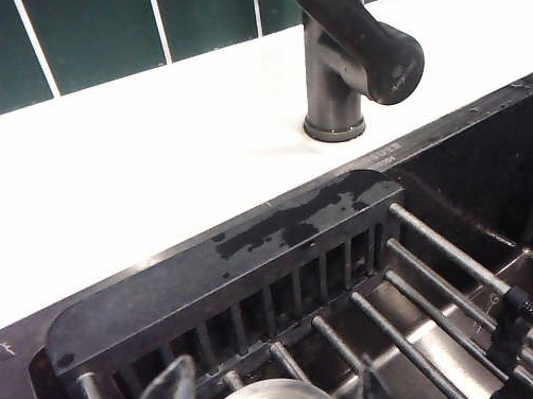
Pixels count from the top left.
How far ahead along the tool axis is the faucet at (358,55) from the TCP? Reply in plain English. 207 mm forward.
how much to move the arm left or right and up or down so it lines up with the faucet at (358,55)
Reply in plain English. About 28 mm right and 11 mm up.
